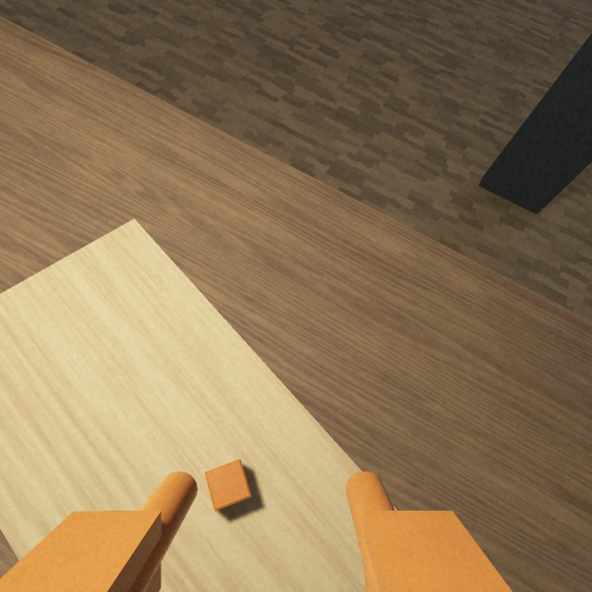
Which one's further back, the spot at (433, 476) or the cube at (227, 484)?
the spot at (433, 476)
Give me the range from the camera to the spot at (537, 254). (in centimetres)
164.9 cm
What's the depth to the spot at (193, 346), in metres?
0.356 m
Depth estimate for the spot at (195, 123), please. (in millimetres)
476 mm
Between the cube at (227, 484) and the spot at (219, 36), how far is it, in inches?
88.2 in
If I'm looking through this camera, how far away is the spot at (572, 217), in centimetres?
177.0 cm
